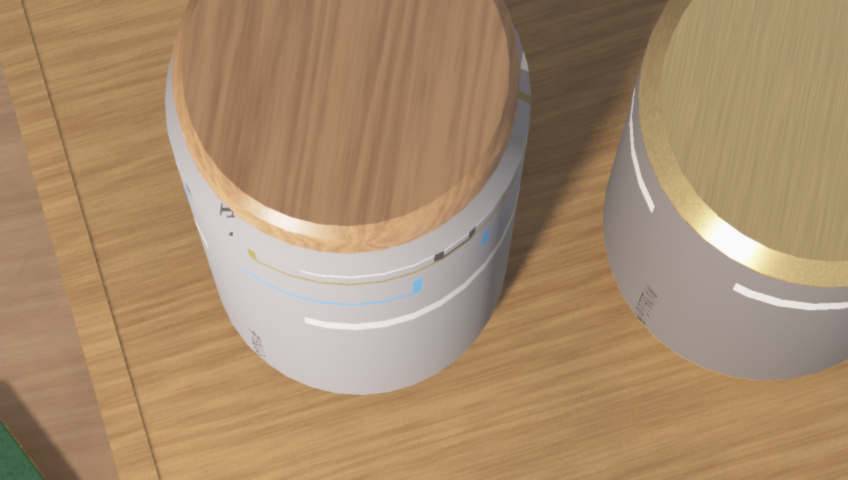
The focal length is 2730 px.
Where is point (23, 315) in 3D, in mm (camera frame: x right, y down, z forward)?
(-188, 35, 1281)

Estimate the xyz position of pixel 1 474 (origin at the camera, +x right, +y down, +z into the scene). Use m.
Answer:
(-0.190, 0.106, 1.230)

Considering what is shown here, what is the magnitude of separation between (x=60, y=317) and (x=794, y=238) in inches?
31.28

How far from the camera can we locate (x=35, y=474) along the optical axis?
1230 millimetres

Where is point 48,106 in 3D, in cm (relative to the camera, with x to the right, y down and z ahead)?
(-8.8, -3.1, 64.3)

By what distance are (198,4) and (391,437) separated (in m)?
0.164

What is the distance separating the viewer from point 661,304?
1.963 feet

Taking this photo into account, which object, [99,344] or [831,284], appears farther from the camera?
[99,344]

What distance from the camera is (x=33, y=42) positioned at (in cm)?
64.8

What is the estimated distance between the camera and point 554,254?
2.088 feet

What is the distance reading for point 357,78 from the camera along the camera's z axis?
19.23 inches

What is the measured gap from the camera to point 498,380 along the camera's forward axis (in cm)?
63.0

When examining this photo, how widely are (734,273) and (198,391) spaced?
0.148m

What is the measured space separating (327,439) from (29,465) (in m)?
0.627

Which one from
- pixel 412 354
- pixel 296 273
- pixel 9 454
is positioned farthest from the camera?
pixel 9 454

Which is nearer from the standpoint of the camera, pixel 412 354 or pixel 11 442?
pixel 412 354

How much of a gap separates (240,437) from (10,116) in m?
0.702

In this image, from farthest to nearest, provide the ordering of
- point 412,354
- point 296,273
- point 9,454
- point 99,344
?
point 9,454, point 99,344, point 412,354, point 296,273

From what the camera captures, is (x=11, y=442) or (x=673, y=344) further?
(x=11, y=442)

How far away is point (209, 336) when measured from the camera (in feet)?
2.072

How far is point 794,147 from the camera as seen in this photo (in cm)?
52.9

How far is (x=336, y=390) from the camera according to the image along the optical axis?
619 mm

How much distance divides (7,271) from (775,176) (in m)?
0.803
